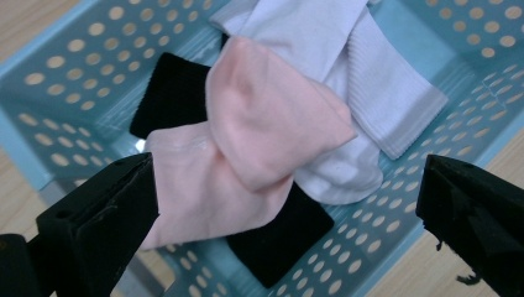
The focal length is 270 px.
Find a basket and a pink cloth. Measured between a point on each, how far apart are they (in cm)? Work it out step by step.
Basket: pixel (73, 78), depth ≈ 17.0 cm
Pink cloth: pixel (278, 116), depth ≈ 16.6 cm
Offset across the image ≈ 13.4 cm
Depth offset = 17.0 - 16.6 = 0.4 cm
Straight-line distance = sqrt(offset across the image^2 + depth offset^2) = sqrt(13.4^2 + 0.4^2) = 13.4 cm
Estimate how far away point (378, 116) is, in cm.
20.8
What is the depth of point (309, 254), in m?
0.20
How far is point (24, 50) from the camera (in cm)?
14.1
